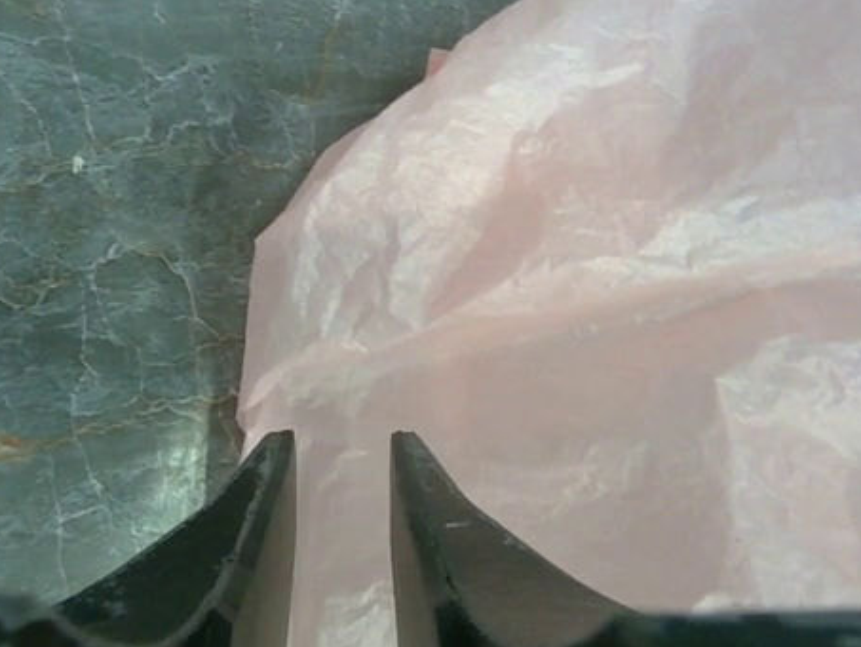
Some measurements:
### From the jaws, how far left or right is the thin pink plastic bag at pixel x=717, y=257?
right by 7.7 cm

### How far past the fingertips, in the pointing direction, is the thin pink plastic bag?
4.1 cm

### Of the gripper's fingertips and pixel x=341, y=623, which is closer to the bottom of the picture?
pixel x=341, y=623

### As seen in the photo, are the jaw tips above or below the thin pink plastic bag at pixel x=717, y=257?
below

